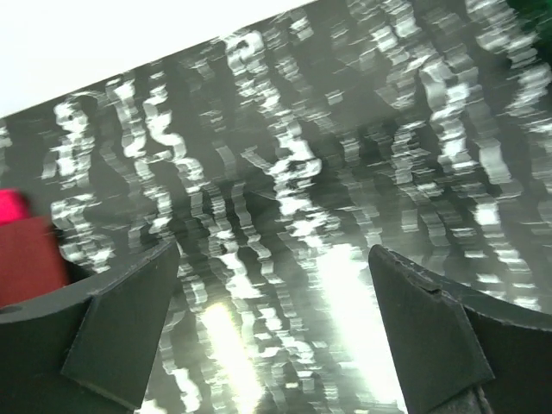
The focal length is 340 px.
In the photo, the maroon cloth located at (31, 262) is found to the left of the gripper.
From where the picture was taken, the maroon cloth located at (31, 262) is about 39 cm away.
